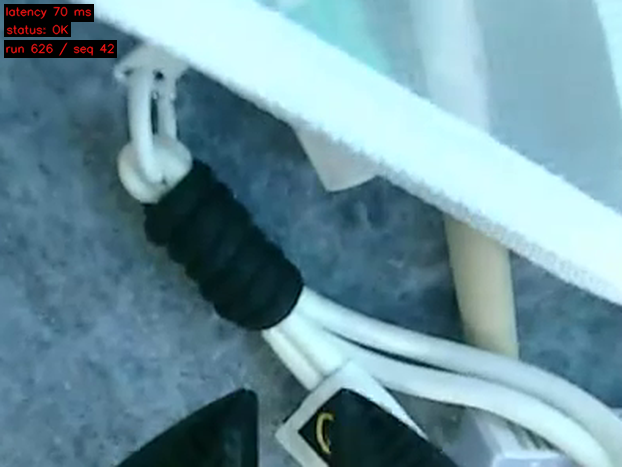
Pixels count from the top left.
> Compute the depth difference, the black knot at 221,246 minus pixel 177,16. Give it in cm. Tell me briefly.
By about 4.0 cm.
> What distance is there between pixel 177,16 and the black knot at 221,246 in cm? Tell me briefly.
Just about 4.9 cm.
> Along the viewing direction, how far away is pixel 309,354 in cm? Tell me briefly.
13.9 cm or so.
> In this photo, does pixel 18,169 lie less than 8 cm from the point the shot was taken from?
nope
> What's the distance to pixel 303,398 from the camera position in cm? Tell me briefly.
Maybe 14.8 cm.
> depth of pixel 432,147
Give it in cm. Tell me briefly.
9.6 cm or so.
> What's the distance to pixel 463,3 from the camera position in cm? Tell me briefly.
Depth: 12.4 cm.
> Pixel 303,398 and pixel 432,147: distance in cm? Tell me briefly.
Just about 7.2 cm.
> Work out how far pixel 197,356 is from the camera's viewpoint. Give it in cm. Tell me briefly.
14.9 cm.
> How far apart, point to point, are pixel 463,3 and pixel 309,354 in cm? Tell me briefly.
Roughly 7.0 cm.
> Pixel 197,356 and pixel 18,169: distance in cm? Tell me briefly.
Straight line: 5.1 cm.
